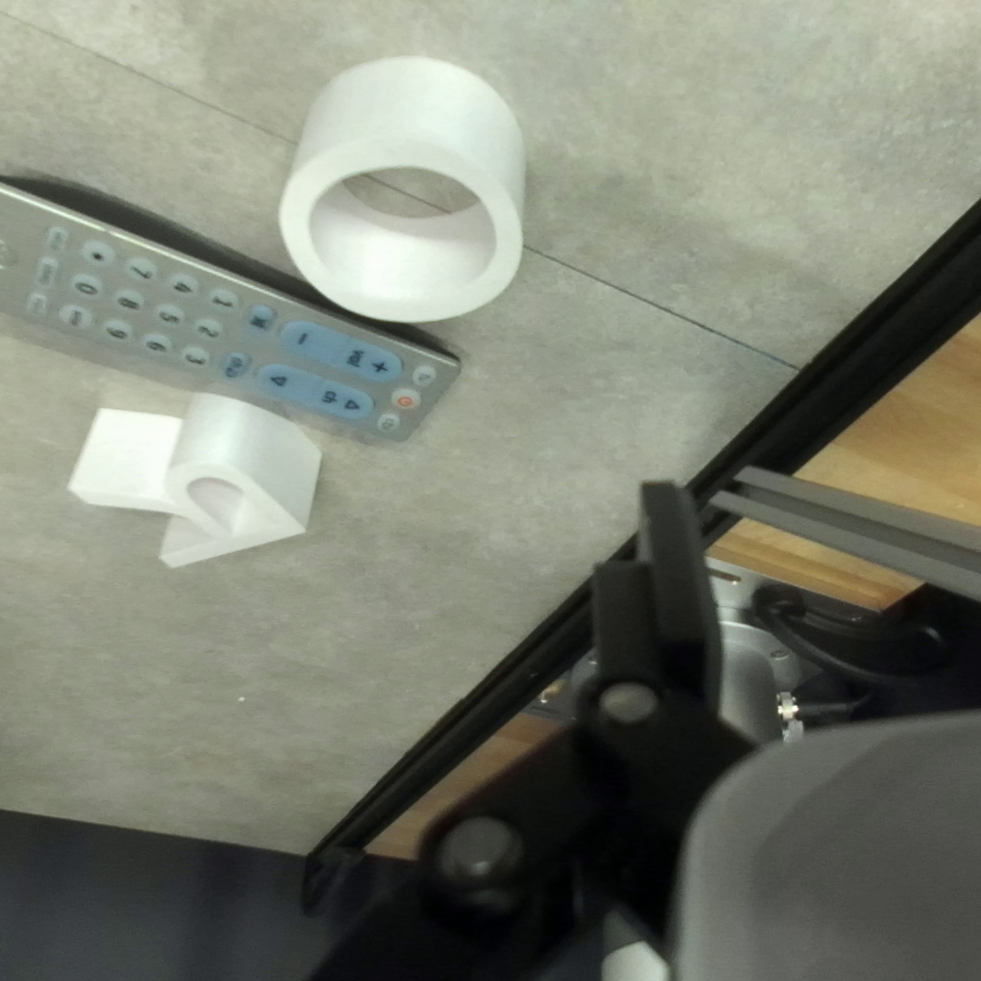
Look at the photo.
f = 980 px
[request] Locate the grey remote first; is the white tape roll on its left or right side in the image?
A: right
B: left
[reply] A
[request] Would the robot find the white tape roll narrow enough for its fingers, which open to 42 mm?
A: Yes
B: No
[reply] B
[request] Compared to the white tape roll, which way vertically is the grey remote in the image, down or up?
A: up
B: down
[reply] B
